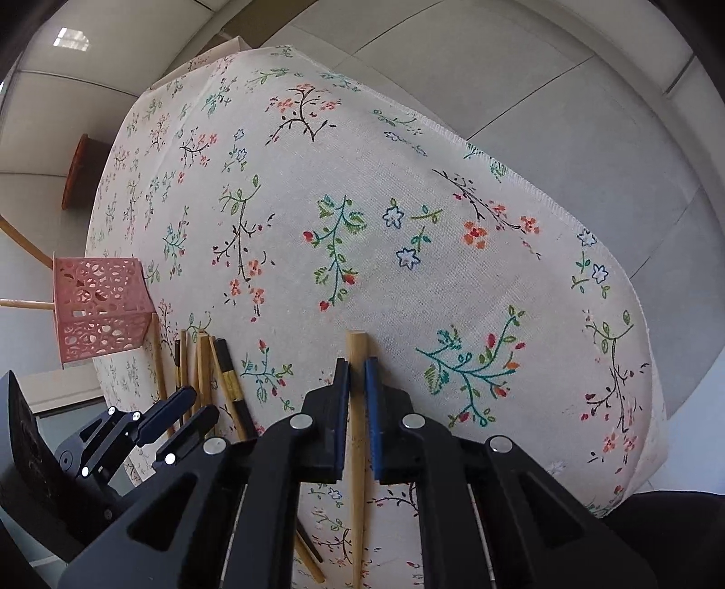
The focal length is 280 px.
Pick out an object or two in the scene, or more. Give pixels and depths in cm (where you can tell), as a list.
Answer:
- cloth (408,227): 11.1 cm
- holder (98,308)
- single wooden chopstick (357,354): 12.2 cm
- tiled floor (567,113)

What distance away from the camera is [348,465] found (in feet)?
0.436

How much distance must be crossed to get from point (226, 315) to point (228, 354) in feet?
0.083

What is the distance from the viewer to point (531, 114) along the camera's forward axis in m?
0.282

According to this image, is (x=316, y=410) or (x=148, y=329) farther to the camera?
(x=148, y=329)

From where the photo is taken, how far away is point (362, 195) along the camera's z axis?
0.391 ft

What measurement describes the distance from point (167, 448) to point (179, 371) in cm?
7.7

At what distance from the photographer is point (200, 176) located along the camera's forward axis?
0.550 ft

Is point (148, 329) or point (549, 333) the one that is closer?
point (549, 333)

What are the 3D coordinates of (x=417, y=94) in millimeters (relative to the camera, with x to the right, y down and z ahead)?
(94, -322, 346)

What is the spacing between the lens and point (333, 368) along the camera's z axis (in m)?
0.132

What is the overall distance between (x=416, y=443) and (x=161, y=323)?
229 millimetres

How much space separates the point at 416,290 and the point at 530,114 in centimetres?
39.0

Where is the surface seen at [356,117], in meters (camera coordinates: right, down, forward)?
(-0.001, -0.094, 0.122)

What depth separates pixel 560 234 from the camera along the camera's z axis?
4.24 inches

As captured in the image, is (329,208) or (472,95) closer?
(329,208)

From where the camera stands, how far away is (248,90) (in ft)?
0.480

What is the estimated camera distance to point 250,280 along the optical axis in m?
0.150
